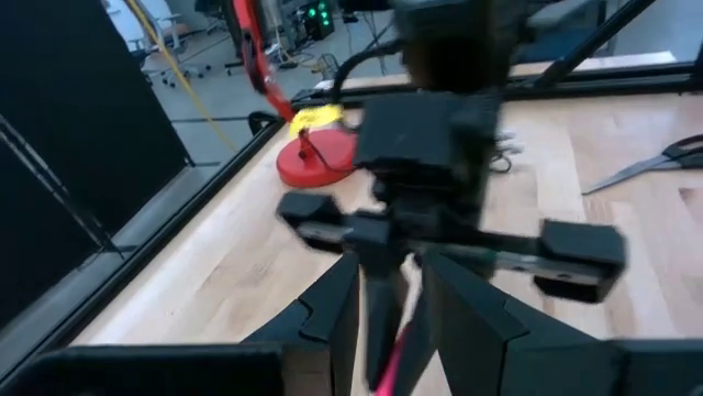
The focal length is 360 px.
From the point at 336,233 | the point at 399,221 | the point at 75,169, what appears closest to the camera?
the point at 399,221

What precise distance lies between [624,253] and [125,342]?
46.3 centimetres

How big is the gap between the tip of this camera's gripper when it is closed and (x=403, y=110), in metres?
0.080

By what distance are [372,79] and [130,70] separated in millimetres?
2220

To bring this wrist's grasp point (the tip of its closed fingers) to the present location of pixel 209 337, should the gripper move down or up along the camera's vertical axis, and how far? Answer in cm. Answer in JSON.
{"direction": "down", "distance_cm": 12.5}

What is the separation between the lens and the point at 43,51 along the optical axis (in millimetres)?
1850

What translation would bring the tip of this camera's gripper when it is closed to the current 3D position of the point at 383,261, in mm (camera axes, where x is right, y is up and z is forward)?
(5, -12, 78)

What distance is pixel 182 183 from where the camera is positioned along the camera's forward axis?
8.770 feet

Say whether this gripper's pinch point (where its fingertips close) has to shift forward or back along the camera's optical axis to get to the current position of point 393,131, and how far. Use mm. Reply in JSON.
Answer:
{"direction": "forward", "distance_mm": 50}

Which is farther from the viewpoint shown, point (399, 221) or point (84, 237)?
point (84, 237)

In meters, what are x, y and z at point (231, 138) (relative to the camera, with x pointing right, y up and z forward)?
(-1.111, 0.576, 3.204)

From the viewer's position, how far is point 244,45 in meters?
0.329

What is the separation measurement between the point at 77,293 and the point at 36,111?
3.145 ft

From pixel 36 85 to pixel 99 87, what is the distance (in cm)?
35.8

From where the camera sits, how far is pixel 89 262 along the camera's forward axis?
2.045m

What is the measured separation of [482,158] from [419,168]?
1.50 inches

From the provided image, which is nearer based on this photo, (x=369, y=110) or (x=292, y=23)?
(x=369, y=110)

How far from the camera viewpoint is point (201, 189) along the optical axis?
0.595 meters

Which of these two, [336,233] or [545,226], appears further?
[336,233]

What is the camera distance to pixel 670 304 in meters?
0.301

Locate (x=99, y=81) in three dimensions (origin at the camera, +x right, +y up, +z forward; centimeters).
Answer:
(-155.8, 73.2, 214.9)

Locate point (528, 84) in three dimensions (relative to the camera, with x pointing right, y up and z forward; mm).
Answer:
(315, 212, 638)

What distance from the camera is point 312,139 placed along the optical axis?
2.052ft

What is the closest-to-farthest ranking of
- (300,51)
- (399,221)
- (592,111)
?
(399,221) → (592,111) → (300,51)

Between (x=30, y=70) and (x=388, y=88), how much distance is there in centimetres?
202.9

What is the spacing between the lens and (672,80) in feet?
1.829

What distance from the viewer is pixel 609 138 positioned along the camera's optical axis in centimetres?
50.3
